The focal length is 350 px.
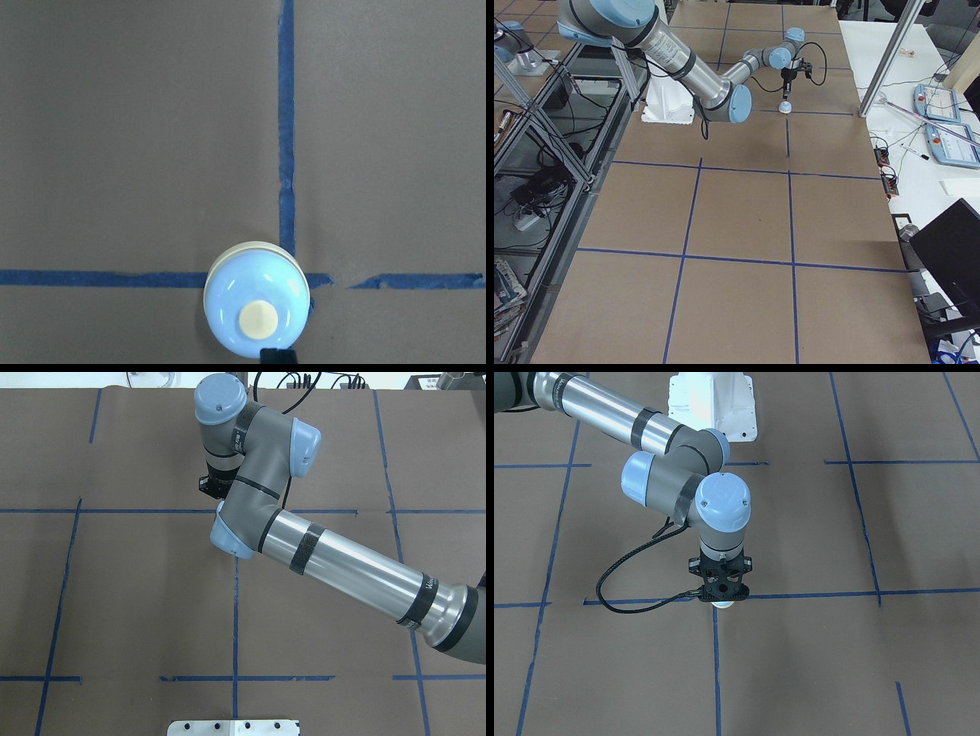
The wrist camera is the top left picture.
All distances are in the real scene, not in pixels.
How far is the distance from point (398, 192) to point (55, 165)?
218 mm

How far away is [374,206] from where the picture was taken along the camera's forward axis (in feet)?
0.73

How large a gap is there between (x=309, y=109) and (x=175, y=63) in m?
0.09

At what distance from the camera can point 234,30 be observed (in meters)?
0.22

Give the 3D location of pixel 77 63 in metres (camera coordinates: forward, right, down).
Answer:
(0.222, -0.106, -0.075)

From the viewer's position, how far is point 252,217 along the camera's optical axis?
0.22 metres

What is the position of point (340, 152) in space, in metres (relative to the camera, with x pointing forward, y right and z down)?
(0.223, 0.061, -0.018)

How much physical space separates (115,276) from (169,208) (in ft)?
0.18

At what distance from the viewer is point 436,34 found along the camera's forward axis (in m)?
0.22

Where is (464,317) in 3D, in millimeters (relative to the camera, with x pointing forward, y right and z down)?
(224, 142, 88)

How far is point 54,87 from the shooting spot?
22.2 cm

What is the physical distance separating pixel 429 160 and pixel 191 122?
0.15 meters

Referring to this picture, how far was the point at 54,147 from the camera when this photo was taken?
222 mm

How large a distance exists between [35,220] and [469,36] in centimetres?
30.0

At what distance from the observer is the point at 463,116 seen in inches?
8.79

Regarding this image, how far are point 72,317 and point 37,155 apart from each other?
10.5cm

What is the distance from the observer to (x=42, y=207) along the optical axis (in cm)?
22.2

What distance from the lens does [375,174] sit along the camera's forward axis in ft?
0.73
